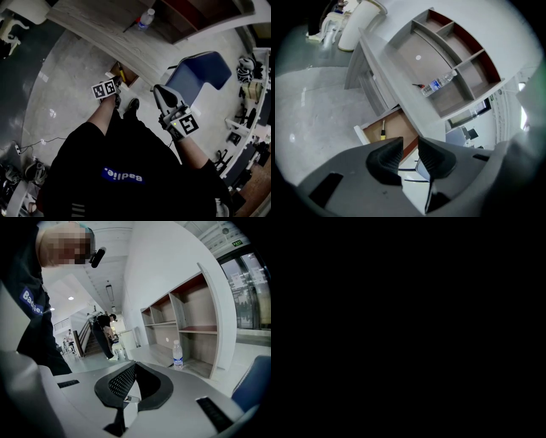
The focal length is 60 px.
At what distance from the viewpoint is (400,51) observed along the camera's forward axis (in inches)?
21.13

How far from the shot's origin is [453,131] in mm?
547

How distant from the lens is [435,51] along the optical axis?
0.413 meters

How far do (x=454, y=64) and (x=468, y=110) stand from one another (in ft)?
9.973

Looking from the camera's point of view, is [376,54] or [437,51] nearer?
[376,54]

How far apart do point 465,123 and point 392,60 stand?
11.501ft

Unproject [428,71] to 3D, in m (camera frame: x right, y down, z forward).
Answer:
(0.157, -0.302, 0.495)

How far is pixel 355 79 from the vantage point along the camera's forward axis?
0.611m

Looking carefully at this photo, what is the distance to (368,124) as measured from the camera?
18.6 centimetres

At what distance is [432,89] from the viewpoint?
335 mm

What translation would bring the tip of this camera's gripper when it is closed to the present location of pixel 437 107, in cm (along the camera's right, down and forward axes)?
(22.7, -5.0, 41.5)

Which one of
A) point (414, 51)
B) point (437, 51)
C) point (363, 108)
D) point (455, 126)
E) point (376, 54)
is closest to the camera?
point (376, 54)

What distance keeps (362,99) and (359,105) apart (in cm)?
10.8

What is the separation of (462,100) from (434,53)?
460 millimetres

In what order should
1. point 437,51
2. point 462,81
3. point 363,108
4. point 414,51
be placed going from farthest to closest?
point 363,108
point 414,51
point 437,51
point 462,81

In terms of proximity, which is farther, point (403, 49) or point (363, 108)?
point (363, 108)

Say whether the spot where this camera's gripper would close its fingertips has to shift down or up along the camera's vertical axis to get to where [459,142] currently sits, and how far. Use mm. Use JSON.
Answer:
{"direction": "down", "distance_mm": 308}

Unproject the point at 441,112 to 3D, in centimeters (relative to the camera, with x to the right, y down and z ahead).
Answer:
(26.8, 4.8, 51.7)

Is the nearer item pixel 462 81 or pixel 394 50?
pixel 462 81

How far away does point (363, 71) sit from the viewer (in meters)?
0.608

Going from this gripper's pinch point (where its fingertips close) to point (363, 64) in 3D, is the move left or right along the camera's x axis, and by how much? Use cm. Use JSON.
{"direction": "left", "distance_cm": 50.2}

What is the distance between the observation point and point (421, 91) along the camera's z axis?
36.8 cm

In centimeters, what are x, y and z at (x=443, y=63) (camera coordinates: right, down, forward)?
(26.8, -35.0, 42.3)

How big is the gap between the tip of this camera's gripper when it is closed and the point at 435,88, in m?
0.297

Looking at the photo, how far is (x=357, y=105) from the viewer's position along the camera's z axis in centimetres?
68.0

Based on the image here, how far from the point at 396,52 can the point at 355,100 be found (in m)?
0.739

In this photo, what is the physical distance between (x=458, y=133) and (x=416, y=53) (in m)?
0.875
